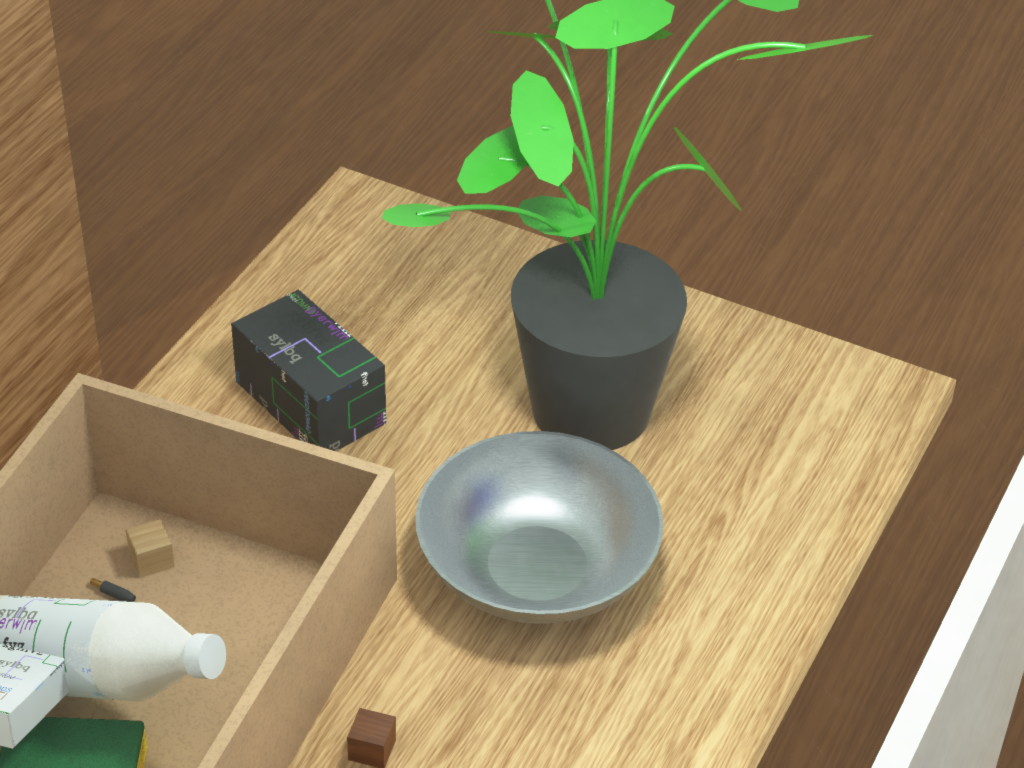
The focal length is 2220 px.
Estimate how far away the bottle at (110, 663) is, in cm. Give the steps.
Physical span ≈ 6.6 cm
Edges: (109, 699), (114, 601)
Span in the image = √((114 - 109)² + (699 - 601)²) = 98 px
Distance = focal length × physical span / span in the image = 2220 × 6.6 / 98 = 149.5 cm
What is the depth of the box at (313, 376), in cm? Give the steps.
Physical span ≈ 13.7 cm
Edges: (248, 315), (371, 431)
Span in the image = √((371 - 248)² + (431 - 315)²) = 169 px
Distance = focal length × physical span / span in the image = 2220 × 13.7 / 169 = 180.0 cm
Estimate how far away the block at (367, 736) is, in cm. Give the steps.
Physical span ≈ 3.2 cm
Edges: (349, 732), (394, 743)
Span in the image = √((394 - 349)² + (743 - 732)²) = 46 px
Distance = focal length × physical span / span in the image = 2220 × 3.2 / 46 = 154.4 cm
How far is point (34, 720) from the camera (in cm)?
148.5
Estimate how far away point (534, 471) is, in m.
1.732
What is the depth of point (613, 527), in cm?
170.6
